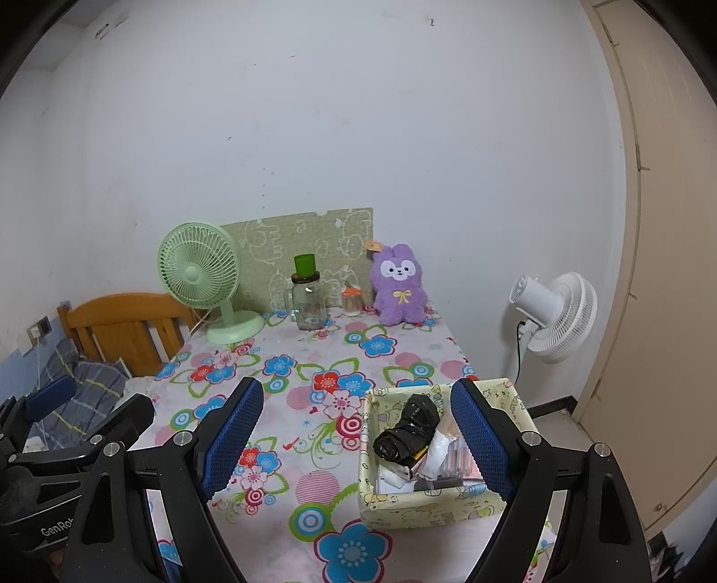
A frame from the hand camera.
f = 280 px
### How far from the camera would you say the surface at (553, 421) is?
106.4 centimeters

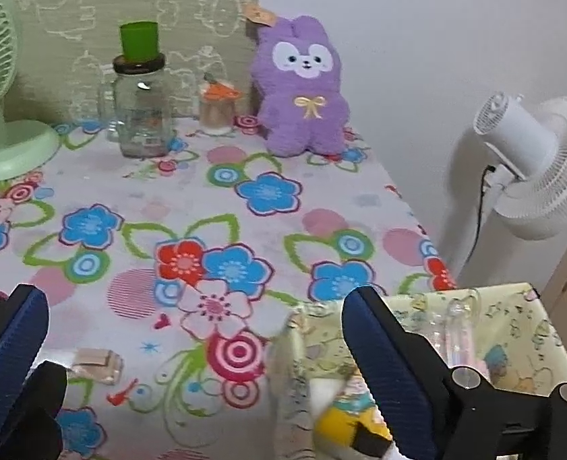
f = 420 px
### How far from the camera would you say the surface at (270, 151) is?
58.4 centimeters

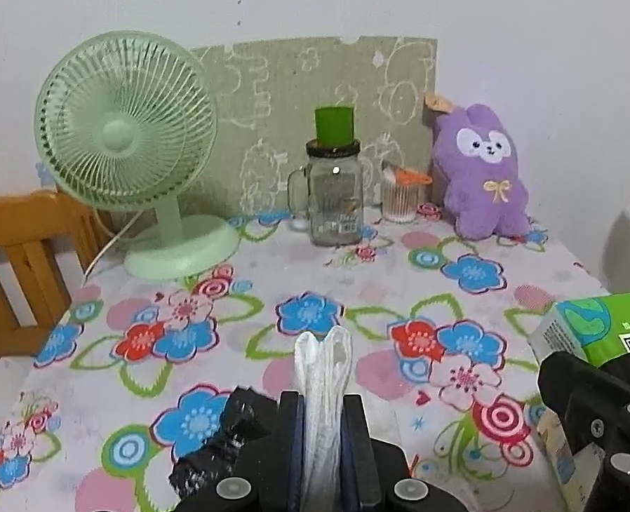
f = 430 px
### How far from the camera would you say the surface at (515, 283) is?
49.2 centimeters

